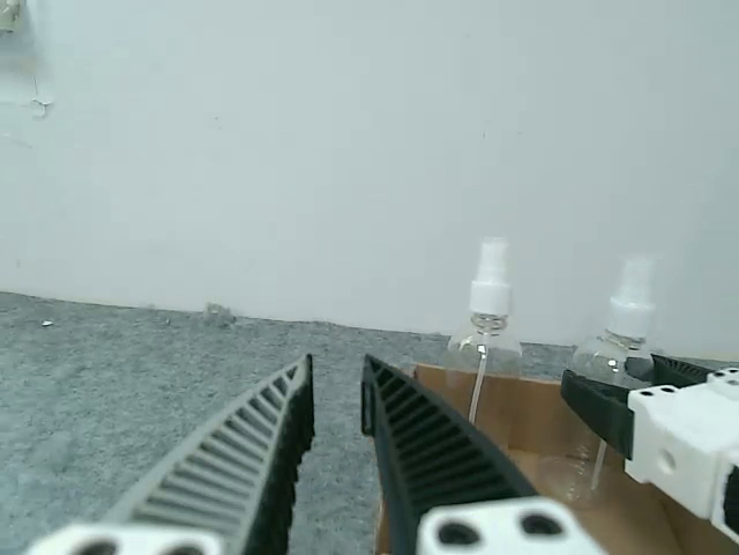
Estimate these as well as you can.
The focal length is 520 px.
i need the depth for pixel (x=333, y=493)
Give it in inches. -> 12.1
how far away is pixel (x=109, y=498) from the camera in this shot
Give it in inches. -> 11.7
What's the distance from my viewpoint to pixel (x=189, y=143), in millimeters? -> 460
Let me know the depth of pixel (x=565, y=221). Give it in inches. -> 17.6
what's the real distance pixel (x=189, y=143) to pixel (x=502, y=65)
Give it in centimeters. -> 27.2
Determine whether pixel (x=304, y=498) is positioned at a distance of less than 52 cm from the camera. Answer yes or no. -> Yes.
